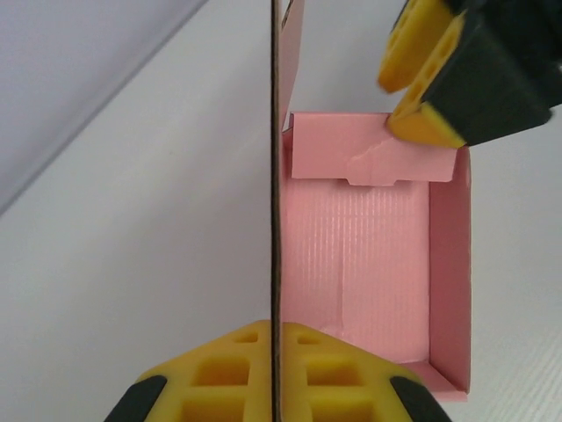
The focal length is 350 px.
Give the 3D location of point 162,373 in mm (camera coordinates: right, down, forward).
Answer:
(-22, 30, 64)

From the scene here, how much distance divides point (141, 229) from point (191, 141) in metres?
0.131

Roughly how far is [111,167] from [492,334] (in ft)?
1.564

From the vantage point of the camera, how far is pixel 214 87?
47.8 cm

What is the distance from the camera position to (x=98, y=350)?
37.8 cm

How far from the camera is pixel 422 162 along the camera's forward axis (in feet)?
0.665

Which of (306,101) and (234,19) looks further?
(234,19)

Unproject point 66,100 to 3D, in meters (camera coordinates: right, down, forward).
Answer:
(-0.330, -0.172, 0.532)

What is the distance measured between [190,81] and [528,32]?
43.6cm

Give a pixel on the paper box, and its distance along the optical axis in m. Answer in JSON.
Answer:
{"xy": [378, 265], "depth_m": 0.225}

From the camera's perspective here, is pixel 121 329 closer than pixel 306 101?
Yes

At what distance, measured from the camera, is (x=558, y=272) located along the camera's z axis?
0.289 m

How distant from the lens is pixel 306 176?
21.1cm

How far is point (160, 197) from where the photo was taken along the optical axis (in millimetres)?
433

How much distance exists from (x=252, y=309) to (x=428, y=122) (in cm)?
25.5

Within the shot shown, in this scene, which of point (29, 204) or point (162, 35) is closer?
point (29, 204)

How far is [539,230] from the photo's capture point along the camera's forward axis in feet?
0.997

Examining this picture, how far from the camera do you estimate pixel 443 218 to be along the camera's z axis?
8.41 inches
